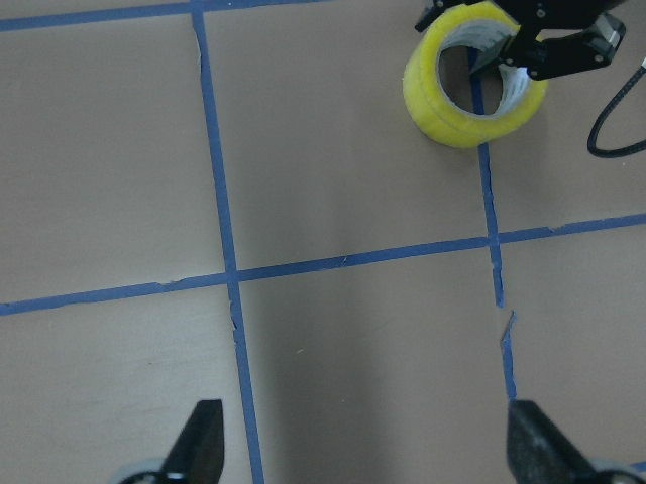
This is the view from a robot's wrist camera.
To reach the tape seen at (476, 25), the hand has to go right.
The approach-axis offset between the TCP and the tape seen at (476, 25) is 25.8 cm.
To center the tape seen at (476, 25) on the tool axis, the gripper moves 11.2 cm to the right and 21.3 cm up.
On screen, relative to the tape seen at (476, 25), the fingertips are lower.
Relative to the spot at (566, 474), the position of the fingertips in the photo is higher.
